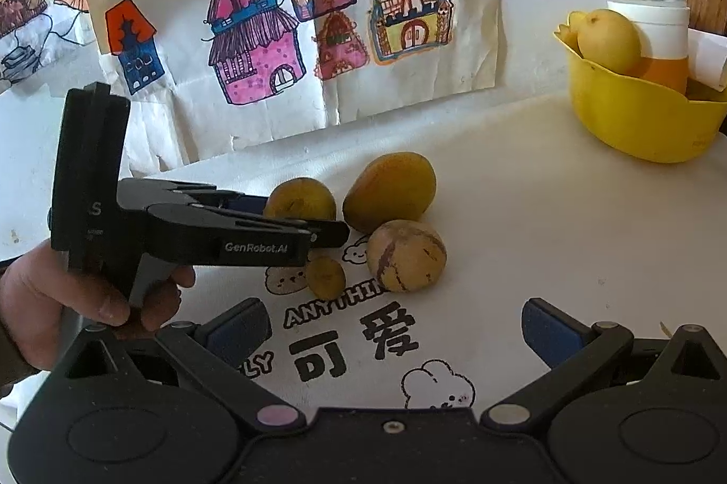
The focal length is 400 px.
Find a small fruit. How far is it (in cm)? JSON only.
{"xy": [405, 253], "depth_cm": 23.7}
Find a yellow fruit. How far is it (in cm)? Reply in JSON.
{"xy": [607, 37], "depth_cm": 25.7}
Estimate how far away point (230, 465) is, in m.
0.043
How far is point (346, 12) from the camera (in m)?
0.302
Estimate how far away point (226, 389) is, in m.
0.061
